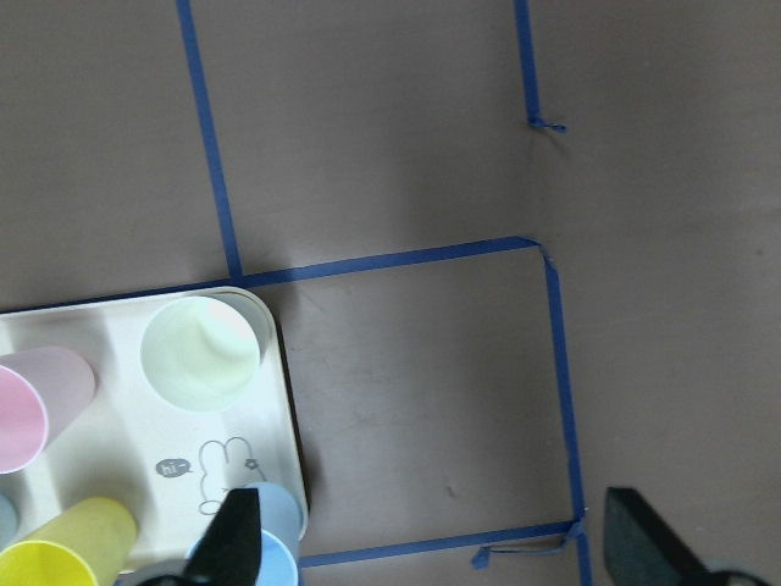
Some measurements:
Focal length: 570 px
<question>What distance is the cup seen at (82, 546) from the camera at?</question>
<answer>About 38.6 centimetres.</answer>
<question>Determine the lateral and vertical displacement of the end effector required to align it with the cup seen at (82, 546) in the gripper frame.</question>
<answer>Needs 22.7 centimetres left and 13.9 centimetres down to point at the cup seen at (82, 546).</answer>
